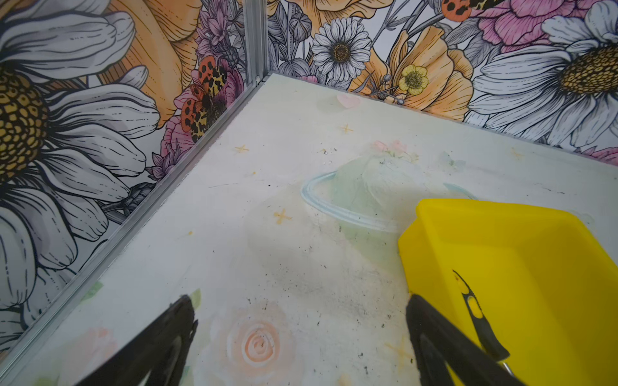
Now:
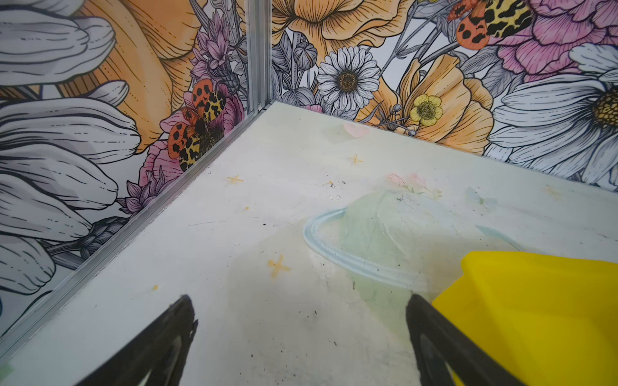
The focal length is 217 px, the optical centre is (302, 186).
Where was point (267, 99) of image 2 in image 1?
[265, 70]
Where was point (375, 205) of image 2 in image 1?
[361, 168]
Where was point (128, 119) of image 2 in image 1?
[150, 99]
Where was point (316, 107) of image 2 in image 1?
[311, 78]
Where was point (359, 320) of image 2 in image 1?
[342, 252]
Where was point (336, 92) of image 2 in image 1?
[330, 62]
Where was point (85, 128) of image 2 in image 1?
[119, 109]
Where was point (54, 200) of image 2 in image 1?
[103, 169]
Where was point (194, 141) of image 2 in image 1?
[202, 115]
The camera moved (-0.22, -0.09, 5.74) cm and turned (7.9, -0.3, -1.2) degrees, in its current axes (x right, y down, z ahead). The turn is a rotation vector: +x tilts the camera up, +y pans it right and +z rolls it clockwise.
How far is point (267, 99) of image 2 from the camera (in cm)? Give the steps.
Match in image 1: (265, 70)
Lens distortion: small, but non-square pixels can throw off triangulation
Estimated depth ≈ 52.6 cm
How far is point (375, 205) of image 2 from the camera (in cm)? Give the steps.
Match in image 1: (361, 168)
Lens distortion: small
Corrected for the turn = (361, 168) rotated by (-7.9, 0.3, 1.2) degrees = (362, 199)
Parallax in x = 362 - 375 = -13 px
Pixels from centre = 362 - 302 = 60 px
Depth = (focal length * move right - pixels from centre * move ahead) / parallax = (217 * (-0.22) - 60 * 5.74) / (-13) = (-47.74 - 344.4) / (-13) = -392.14 / (-13) = 30.2 cm
